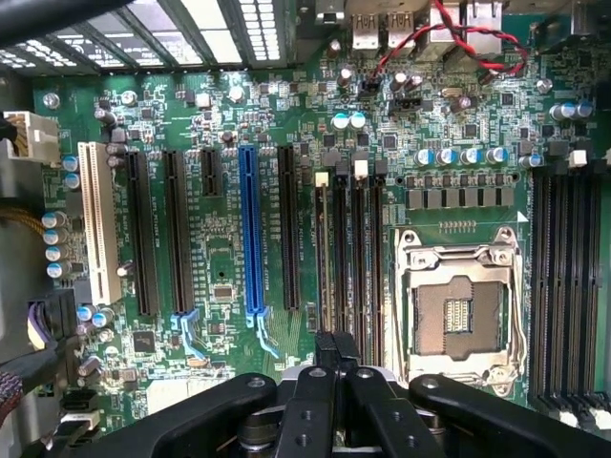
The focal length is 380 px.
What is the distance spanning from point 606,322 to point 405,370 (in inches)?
4.83

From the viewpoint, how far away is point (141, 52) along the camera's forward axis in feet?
0.589

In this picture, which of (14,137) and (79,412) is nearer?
(14,137)

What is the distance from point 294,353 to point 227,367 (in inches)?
1.58

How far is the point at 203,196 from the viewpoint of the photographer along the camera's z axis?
201mm

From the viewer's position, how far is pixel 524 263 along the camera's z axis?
0.714 ft

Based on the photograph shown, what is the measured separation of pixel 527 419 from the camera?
85 mm

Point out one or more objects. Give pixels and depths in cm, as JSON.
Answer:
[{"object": "motherboard", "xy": [240, 239], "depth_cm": 21.3}]

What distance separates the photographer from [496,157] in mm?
203

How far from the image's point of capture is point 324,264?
214mm

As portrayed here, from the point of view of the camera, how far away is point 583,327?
0.220m

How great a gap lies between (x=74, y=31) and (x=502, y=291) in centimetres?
25.0

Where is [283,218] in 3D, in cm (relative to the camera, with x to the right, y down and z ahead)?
(-1.2, -0.8, 20.3)

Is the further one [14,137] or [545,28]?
[545,28]

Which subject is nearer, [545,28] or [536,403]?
[545,28]

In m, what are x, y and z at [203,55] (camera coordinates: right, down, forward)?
(-0.050, -0.089, 0.186)

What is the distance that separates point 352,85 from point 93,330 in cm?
20.2

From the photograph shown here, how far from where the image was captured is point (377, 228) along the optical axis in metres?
0.209
